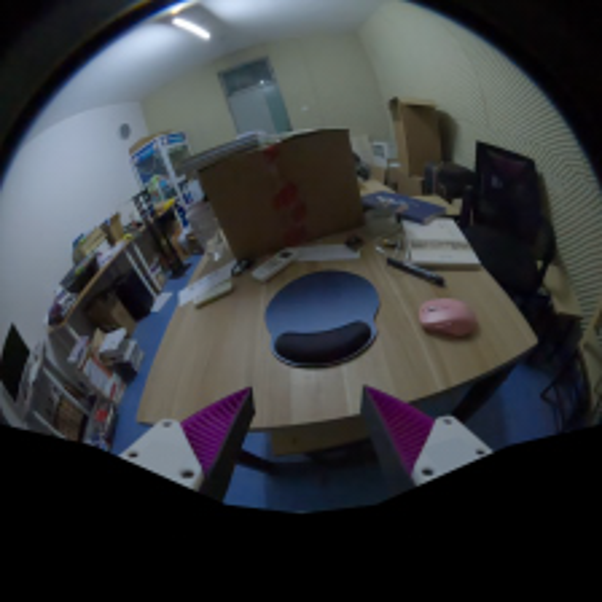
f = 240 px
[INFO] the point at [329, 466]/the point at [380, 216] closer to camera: The point at [380, 216]
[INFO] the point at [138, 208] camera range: 1.990m
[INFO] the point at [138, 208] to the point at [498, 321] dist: 2.947m
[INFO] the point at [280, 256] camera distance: 0.634m
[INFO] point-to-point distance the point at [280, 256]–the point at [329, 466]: 0.834m
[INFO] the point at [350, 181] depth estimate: 0.590m
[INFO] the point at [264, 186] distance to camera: 0.562m
